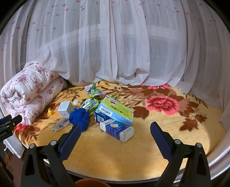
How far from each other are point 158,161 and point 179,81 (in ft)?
2.069

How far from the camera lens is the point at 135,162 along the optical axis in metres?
0.187

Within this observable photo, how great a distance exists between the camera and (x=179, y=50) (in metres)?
0.473

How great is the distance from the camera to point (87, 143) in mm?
251

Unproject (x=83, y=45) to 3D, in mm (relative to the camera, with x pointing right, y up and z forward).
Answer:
(-240, 406, 531)

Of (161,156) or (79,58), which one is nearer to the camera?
(161,156)

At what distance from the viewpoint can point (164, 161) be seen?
6.60 inches

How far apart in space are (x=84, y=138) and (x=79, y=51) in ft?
2.034

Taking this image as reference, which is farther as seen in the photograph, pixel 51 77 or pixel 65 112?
pixel 51 77

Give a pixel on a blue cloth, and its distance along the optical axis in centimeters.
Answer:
[80,118], 29.7 centimeters

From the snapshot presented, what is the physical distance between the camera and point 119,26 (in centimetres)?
45.2

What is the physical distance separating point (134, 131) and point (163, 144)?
239mm

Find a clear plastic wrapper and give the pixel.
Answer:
[60, 124]

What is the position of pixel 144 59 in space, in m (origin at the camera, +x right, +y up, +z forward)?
(0.196, 0.279, 0.543)

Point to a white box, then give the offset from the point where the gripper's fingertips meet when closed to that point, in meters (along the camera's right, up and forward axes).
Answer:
[65, 109], offset (-0.231, -0.006, 0.230)

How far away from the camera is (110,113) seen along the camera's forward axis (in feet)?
1.049

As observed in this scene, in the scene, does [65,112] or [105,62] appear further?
[105,62]

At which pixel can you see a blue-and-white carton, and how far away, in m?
(117, 130), 0.258 m

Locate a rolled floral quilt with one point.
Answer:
(27,92)

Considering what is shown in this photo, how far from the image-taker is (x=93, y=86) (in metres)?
0.420

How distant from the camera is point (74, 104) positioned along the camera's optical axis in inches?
19.05

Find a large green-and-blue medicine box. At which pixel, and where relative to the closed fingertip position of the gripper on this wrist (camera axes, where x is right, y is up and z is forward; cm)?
(115, 111), offset (-0.1, -0.6, 19.0)

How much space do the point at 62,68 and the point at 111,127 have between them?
1.962 feet
